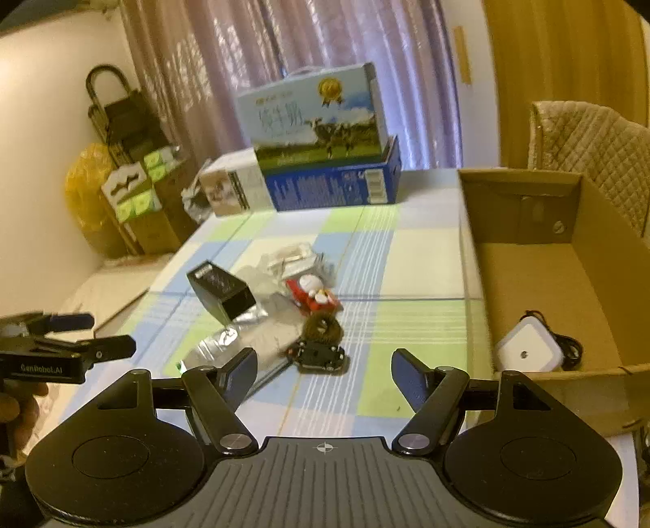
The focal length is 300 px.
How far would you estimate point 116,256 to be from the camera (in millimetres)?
1518

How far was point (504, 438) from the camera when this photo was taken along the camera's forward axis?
0.170 feet

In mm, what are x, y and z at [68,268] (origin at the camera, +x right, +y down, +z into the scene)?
(-1477, -75, 1310)

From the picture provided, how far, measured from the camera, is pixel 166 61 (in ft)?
4.50

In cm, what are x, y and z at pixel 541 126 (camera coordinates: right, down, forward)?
(49.5, -35.0, 49.3)

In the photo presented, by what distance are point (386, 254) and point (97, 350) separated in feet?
1.40

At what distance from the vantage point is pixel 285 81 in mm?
493

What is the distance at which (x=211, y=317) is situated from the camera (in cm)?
47.5

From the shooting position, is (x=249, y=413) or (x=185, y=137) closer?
(x=249, y=413)

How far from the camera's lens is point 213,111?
5.113ft

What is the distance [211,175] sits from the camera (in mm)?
689

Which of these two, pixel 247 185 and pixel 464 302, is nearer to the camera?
pixel 464 302

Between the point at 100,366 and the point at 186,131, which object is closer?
the point at 100,366

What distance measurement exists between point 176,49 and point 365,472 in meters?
2.12

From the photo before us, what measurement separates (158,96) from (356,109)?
6.075 ft

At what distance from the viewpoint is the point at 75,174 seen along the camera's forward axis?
1160mm

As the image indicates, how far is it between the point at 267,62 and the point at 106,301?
4.734 ft

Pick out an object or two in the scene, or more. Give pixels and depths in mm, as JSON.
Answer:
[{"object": "open cardboard box", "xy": [527, 199], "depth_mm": 368}, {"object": "red toy", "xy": [312, 294], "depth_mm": 405}, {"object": "brown scrunchie", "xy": [323, 327], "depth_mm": 385}, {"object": "black box", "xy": [221, 291], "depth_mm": 387}, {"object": "small black gadget", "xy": [320, 355], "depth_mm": 344}, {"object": "silver foil bag", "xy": [248, 334], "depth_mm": 350}]
